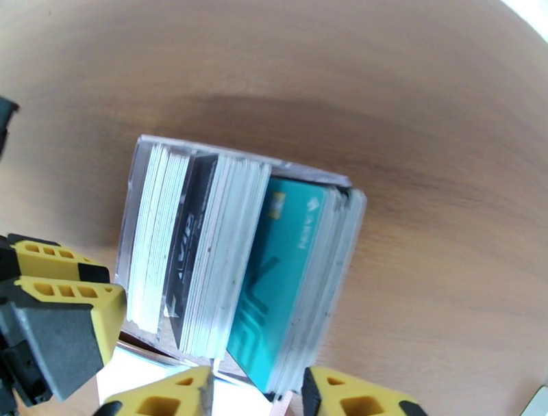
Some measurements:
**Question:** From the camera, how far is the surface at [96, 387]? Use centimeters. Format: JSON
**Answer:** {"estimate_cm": 19.9}

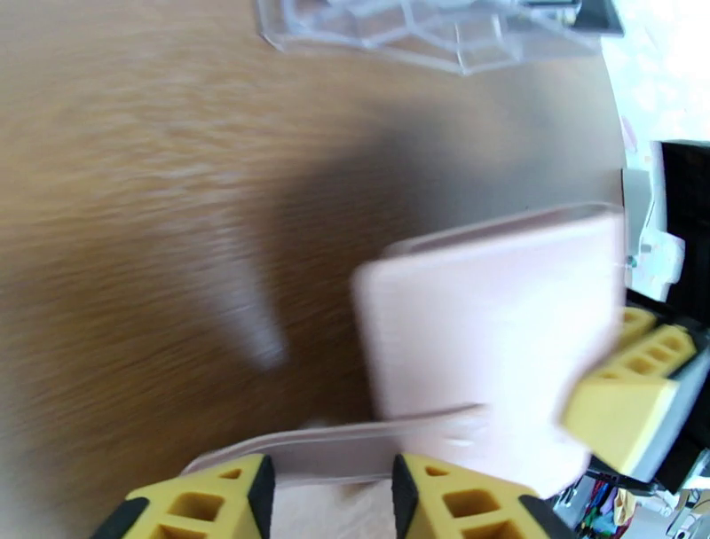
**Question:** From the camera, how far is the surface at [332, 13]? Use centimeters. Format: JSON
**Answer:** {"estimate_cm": 8.5}

